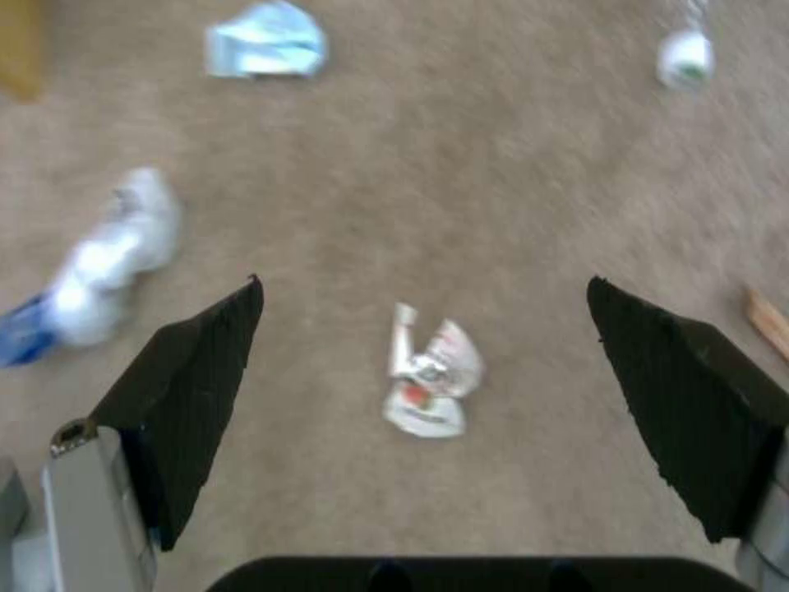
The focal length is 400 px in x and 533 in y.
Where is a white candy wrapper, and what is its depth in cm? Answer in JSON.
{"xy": [436, 376], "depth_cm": 31.2}
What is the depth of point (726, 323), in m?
0.28
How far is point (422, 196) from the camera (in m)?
0.34
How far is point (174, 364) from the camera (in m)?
0.08
